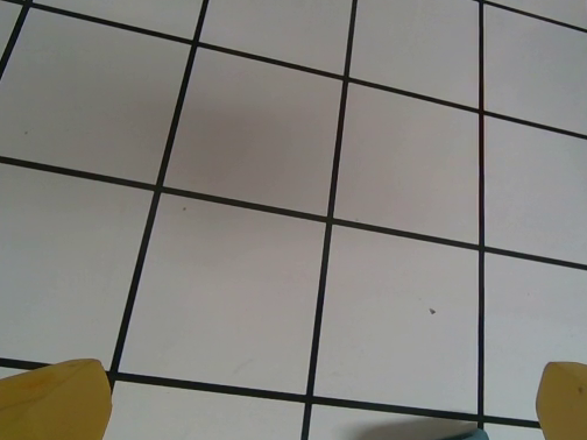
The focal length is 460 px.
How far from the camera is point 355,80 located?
0.307 metres

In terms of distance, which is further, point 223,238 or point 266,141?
point 266,141

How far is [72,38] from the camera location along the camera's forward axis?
0.282 m

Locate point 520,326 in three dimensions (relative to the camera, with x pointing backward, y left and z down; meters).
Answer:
(-0.275, -0.139, 0.065)

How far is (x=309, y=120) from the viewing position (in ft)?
0.960

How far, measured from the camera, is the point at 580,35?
0.357 m

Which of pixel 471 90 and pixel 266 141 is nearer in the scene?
pixel 266 141

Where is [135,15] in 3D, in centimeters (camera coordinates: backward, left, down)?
(-29.3, 10.0, -12.9)

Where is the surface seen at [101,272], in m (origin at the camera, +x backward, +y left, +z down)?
(-0.246, 0.100, 0.028)

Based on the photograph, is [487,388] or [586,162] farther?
[586,162]

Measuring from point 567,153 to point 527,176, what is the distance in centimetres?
4.3

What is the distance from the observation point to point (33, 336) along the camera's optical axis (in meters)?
0.232

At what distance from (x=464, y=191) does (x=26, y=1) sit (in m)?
0.297

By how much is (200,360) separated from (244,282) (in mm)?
46

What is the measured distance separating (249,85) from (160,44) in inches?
2.40

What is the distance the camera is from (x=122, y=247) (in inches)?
9.89

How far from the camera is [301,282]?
261 mm

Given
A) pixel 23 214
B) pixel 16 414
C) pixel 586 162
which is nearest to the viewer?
pixel 16 414

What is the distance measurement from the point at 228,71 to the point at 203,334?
16.2 centimetres

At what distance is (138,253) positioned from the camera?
9.91 inches

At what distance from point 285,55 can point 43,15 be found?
0.148m

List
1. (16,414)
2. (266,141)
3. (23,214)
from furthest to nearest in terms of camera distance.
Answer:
(266,141) > (23,214) > (16,414)

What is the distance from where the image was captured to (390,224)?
0.921ft
